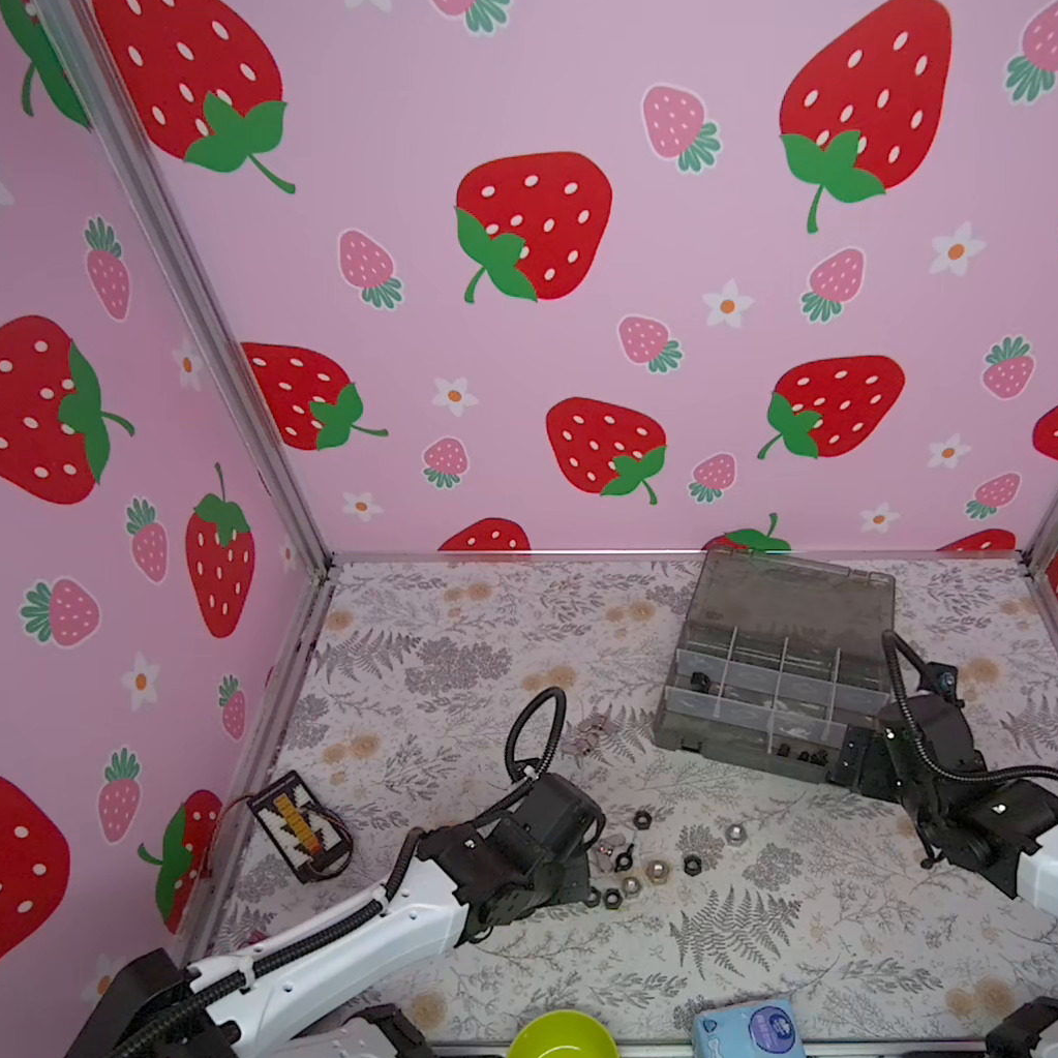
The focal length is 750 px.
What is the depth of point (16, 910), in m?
0.671
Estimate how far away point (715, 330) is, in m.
0.979
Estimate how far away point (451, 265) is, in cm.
90.9
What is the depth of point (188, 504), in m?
0.950
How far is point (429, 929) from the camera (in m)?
0.538
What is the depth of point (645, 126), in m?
0.805
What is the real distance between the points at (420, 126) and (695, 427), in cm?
49.2
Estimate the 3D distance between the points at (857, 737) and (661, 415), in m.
0.545
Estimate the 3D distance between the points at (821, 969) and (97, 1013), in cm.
66.8
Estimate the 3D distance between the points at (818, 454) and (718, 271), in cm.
31.7
